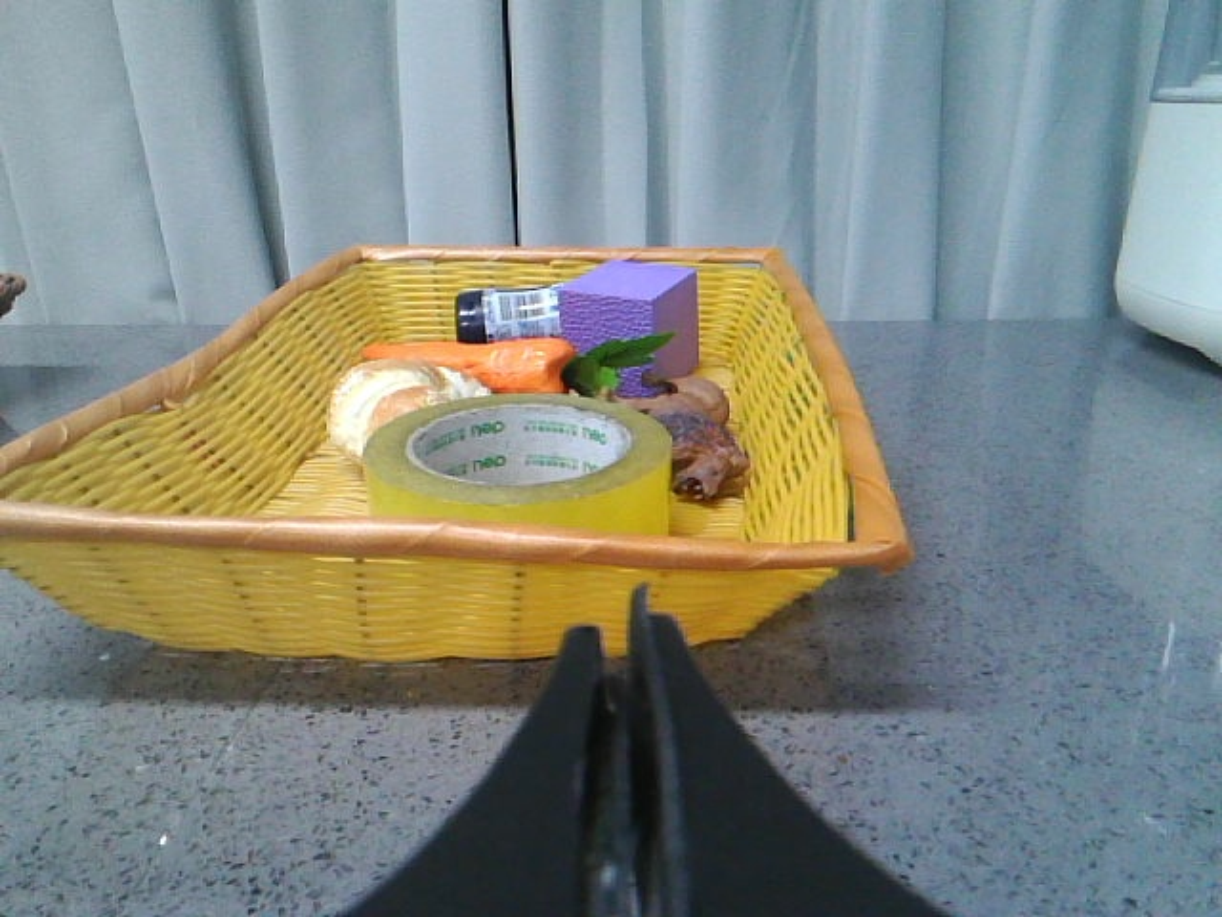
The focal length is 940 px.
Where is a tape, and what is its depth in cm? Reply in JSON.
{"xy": [520, 465], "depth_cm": 38.4}
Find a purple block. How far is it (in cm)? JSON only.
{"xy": [629, 308], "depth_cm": 51.0}
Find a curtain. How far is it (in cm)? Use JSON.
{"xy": [631, 155], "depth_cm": 71.6}
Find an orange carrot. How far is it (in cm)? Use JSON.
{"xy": [468, 356], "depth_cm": 51.5}
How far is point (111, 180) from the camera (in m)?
0.750
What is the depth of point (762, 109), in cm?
71.3
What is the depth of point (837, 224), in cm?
73.6
